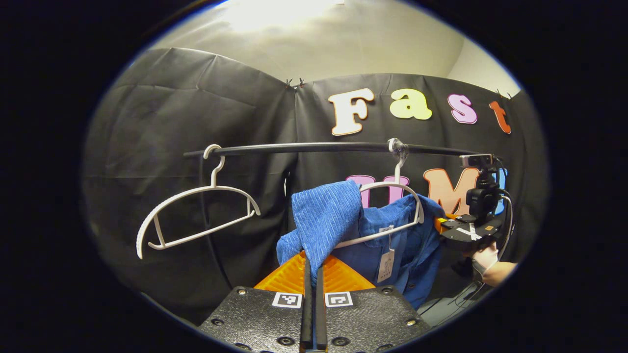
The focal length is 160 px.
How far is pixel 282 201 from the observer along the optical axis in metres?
0.881

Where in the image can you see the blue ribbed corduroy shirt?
(326,221)

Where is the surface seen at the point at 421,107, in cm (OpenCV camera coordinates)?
(55.0, -42.0, 58.1)

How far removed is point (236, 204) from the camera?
613 millimetres

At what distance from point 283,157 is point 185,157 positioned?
0.600 meters

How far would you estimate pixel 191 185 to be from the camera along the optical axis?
42.2 centimetres

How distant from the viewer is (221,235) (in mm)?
532

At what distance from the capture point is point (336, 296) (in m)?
0.061

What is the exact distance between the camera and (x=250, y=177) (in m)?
0.698

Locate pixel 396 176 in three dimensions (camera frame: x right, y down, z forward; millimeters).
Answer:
(141, -5, 245)

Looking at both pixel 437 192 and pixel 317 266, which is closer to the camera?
pixel 317 266

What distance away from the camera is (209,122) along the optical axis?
0.472 meters

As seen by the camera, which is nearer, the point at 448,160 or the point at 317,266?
the point at 317,266

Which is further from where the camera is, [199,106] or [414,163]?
[414,163]

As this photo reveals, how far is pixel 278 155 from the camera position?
829 millimetres

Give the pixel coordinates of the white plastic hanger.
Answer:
(397,184)

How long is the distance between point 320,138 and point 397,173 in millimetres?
670

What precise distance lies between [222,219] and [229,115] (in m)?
0.499

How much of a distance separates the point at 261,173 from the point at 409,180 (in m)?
0.712
